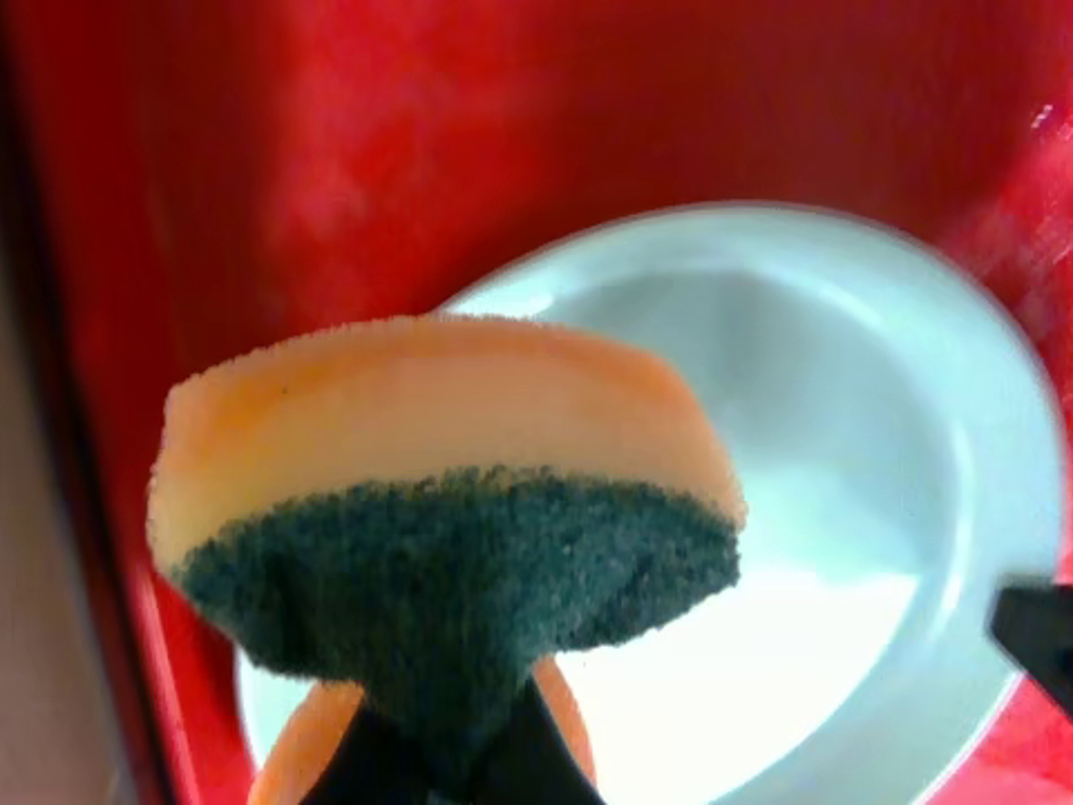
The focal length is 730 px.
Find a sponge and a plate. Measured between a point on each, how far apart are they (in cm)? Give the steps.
Sponge: pixel (445, 493), depth ~ 6.3 cm
Plate: pixel (812, 694), depth ~ 19.2 cm
Offset across the image ~ 11.8 cm
Depth offset = 19.2 - 6.3 = 12.9 cm
Distance = sqrt(offset across the image**2 + depth offset**2) = sqrt(11.8**2 + 12.9**2) = 17.5 cm
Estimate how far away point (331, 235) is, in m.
0.135
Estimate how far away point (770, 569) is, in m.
0.177
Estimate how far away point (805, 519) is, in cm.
17.4
